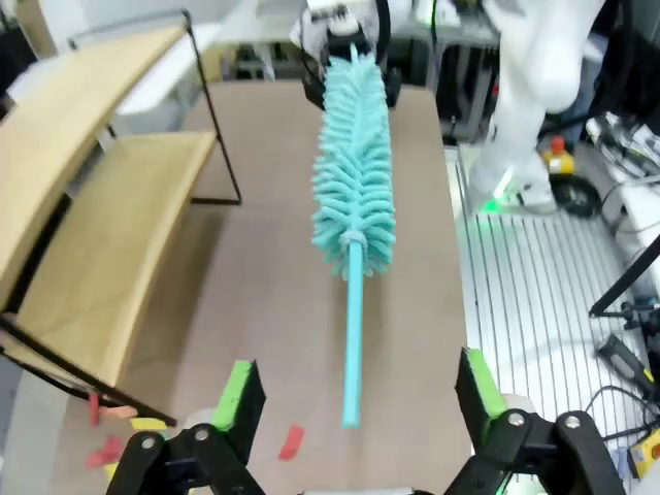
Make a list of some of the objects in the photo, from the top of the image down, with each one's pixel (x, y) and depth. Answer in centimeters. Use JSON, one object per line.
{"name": "orange yellow bottle", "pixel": [557, 159], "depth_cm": 85.2}
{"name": "black yellow handheld tool", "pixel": [612, 350], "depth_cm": 58.9}
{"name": "red paper scrap", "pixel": [94, 399], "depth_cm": 44.9}
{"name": "yellow paper scrap", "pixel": [147, 424], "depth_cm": 43.8}
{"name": "red paper scrap", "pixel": [292, 444], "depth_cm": 43.3}
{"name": "red paper scrap", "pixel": [111, 452], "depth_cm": 41.0}
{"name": "black yellow handheld tool", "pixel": [567, 455], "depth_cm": 7.5}

